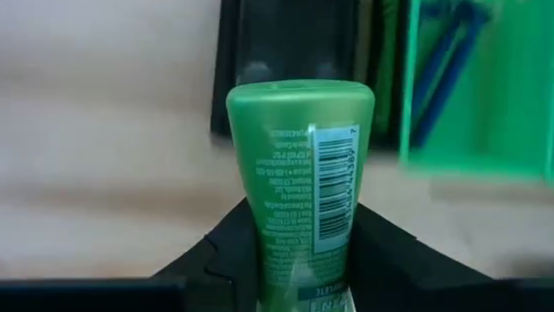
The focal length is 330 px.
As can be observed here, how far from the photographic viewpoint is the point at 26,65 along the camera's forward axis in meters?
0.18

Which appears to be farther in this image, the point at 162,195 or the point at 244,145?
the point at 162,195

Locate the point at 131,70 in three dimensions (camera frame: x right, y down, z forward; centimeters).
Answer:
(-9.1, -5.4, 20.1)

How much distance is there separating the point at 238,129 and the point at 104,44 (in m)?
0.17

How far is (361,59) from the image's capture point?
222 millimetres

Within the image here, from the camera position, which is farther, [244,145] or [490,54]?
[490,54]

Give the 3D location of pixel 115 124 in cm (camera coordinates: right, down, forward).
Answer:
(-10.1, -1.9, 20.0)

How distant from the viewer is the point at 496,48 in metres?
0.24

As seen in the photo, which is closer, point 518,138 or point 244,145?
point 244,145

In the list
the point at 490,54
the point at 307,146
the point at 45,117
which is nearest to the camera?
the point at 307,146

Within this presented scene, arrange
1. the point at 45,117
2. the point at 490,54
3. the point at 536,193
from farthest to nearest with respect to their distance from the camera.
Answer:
the point at 536,193, the point at 490,54, the point at 45,117

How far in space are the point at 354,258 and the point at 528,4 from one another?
0.812 ft

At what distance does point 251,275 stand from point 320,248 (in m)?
0.02

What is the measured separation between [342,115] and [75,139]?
0.601ft

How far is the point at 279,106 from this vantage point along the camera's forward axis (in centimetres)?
7.1

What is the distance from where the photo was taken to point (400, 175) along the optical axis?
0.27 metres

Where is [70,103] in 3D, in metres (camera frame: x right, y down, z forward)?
(-0.125, -0.032, 0.192)

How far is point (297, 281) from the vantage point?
81 millimetres

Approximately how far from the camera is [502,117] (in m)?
0.24

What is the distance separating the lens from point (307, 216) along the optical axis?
77mm

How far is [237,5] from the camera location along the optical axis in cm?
20.0

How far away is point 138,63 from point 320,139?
0.17 metres

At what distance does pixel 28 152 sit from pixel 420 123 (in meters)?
0.27
